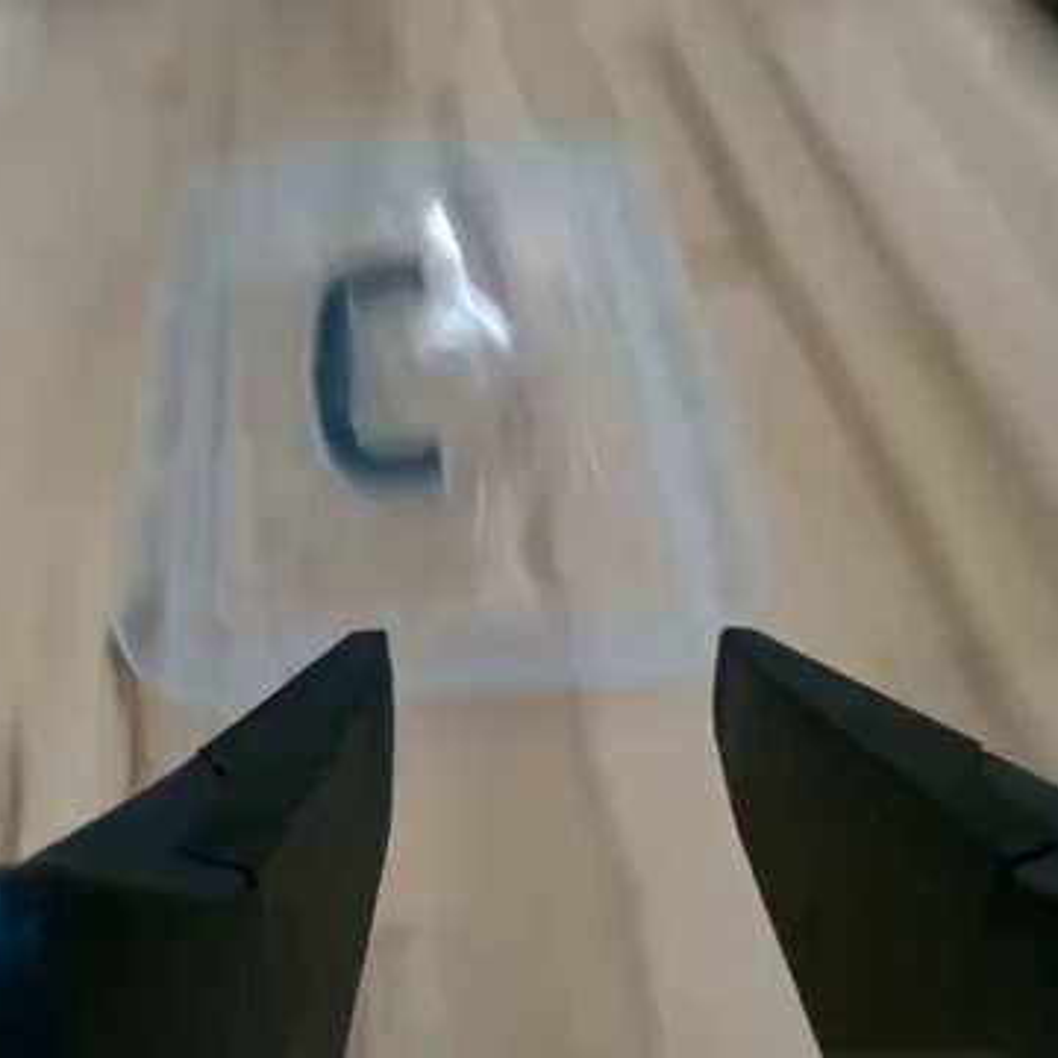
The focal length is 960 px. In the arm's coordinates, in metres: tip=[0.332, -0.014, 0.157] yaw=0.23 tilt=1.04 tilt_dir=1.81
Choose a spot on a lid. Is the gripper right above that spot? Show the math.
Lid: pixel (409, 412)
Where the gripper would land: (522, 1009)
Gap right in the picture ≈ -0.033 m
Gap up in the picture ≈ 0.194 m
Picture right, in the arm's axes = (cos(yaw), sin(yaw)) = (cos(0.23), sin(0.23)) = (0.974, 0.228)
Picture up, in the arm's axes = (-sin(yaw), cos(yaw)) = (-0.228, 0.974)
Move = gap right × picture right + gap up × picture up = -0.033 × (0.974, 0.228) + 0.194 × (-0.228, 0.974) = (-0.076, 0.181) m
Target = tip + move = (0.332, -0.014) + (-0.076, 0.181) = (0.256, 0.167) m
Distance to move = √((-0.076)² + 0.181²) = 0.196 m
Lined up (within 0.02 m)? 0.196 ≥ 0.02, so no
